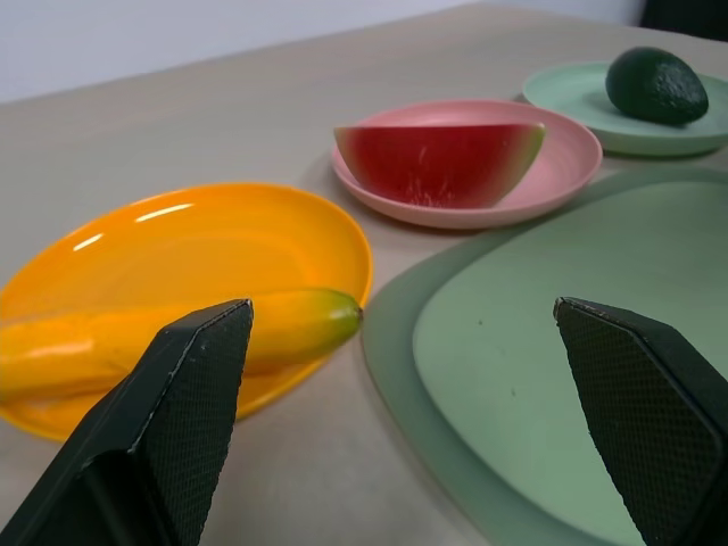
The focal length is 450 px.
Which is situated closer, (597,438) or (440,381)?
(597,438)

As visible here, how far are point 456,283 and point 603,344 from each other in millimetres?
157

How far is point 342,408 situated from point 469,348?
0.208ft

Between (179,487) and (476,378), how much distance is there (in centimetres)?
14.9

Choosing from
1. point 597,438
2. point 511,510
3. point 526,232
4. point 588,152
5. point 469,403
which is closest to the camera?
point 597,438

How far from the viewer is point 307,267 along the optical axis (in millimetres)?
257

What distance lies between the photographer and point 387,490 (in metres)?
0.16

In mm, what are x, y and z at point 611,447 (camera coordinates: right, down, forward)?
(45, 31, 80)

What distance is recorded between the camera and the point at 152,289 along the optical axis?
0.824ft

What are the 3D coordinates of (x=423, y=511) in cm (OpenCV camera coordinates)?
(2.1, 8.3, 15.6)

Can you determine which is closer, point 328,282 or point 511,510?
point 511,510

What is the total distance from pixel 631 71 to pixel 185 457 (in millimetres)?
462

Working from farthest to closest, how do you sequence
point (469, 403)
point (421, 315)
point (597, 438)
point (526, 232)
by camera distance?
point (526, 232), point (421, 315), point (469, 403), point (597, 438)

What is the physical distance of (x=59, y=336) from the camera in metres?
0.18

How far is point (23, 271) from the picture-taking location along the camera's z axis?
249 mm

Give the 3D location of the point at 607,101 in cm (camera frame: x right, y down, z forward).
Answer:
(23.4, -16.7, 42.6)

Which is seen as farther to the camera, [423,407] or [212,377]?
[423,407]

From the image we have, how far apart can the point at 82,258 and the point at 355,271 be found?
0.546ft

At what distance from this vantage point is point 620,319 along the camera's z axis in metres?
0.08

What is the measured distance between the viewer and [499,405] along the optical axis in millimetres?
182

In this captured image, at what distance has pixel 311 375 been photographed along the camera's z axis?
20.2 cm

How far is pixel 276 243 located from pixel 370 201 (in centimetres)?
6.6

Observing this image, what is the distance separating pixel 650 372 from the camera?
0.228 feet
